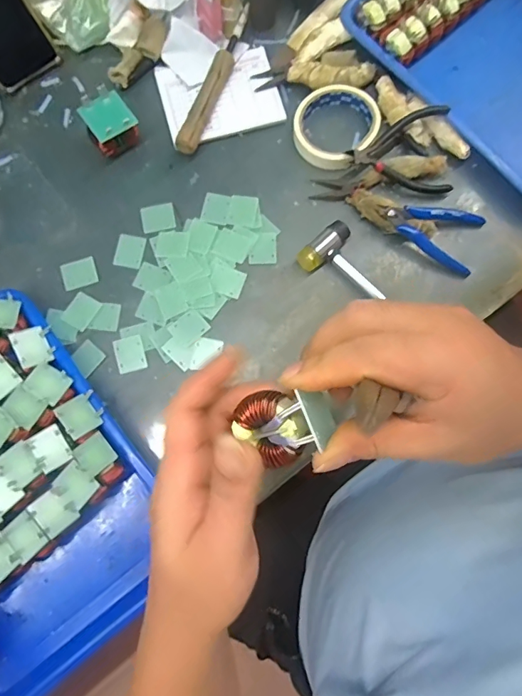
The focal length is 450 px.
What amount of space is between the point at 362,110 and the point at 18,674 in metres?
0.671

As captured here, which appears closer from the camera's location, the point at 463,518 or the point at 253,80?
the point at 463,518

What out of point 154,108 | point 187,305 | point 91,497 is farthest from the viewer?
point 154,108

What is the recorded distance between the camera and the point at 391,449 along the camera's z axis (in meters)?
0.226

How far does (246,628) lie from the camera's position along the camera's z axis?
0.549 m

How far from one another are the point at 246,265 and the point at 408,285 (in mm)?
174

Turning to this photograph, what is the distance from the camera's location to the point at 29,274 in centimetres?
49.3

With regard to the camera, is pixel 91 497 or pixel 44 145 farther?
pixel 44 145

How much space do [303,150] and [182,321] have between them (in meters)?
0.230

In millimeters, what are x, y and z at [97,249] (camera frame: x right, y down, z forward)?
(-178, -107, 498)

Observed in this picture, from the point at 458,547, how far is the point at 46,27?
661 mm

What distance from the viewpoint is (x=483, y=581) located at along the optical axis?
10.55 inches

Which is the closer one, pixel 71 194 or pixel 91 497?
pixel 91 497

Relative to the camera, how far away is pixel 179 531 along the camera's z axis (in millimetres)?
231

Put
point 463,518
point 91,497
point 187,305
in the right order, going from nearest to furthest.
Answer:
point 463,518, point 91,497, point 187,305

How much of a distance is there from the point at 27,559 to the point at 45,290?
26.0cm

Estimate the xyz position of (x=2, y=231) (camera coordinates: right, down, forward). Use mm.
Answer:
(-286, -129, 511)

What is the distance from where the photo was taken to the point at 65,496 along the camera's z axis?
0.411 m

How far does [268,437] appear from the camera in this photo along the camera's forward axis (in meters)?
0.246

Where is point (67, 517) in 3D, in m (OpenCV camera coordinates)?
(-0.173, 0.151, 0.411)

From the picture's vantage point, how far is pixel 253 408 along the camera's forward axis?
245 millimetres

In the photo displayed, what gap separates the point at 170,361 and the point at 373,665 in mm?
309

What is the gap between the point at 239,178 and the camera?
507mm
